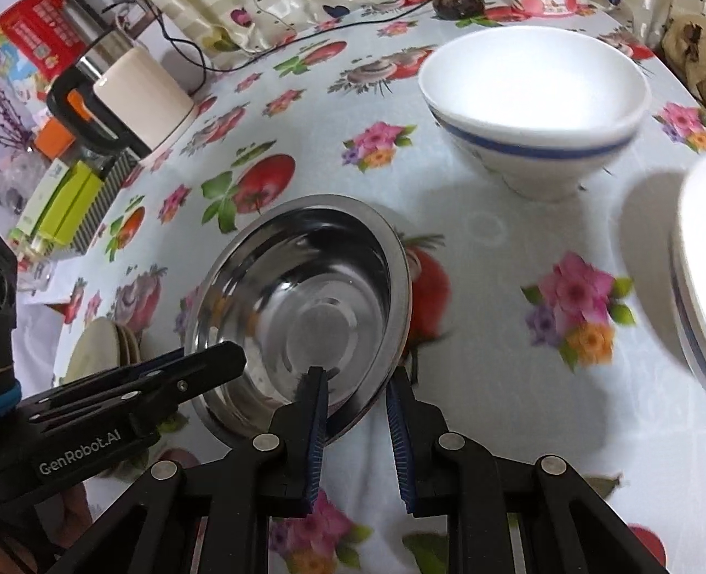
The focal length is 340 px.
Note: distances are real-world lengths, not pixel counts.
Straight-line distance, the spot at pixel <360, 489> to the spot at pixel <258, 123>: 35.5cm.
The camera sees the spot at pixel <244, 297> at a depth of 18.6cm.
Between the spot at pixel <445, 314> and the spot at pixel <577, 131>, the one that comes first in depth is the spot at pixel <577, 131>.
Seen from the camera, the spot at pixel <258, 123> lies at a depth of 33.2cm.
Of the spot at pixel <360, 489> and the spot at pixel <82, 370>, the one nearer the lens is the spot at pixel <360, 489>.
